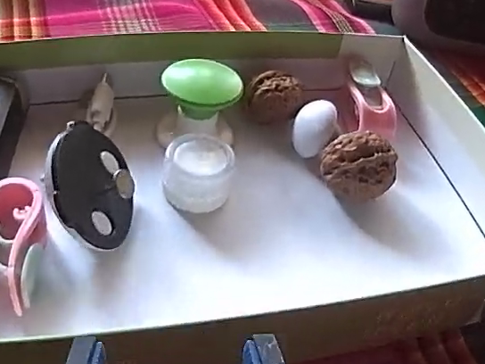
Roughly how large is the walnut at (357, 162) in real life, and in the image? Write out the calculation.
Actual size ≈ 2.9 cm
Edge pixels: (337, 136), (382, 193)
Size in pixels = sqrt((382 - 337)^2 + (193 - 136)^2) = 73 px
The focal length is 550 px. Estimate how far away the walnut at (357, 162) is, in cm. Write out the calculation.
Distance = focal length * actual size / size in pixels = 550 * 2.9 / 73 = 21.8 cm
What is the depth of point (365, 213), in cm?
21.7
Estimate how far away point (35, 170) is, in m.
0.22
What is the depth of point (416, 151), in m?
0.25
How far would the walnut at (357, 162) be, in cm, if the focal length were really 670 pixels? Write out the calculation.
Distance = focal length * actual size / size in pixels = 670 * 2.9 / 73 = 26.6 cm
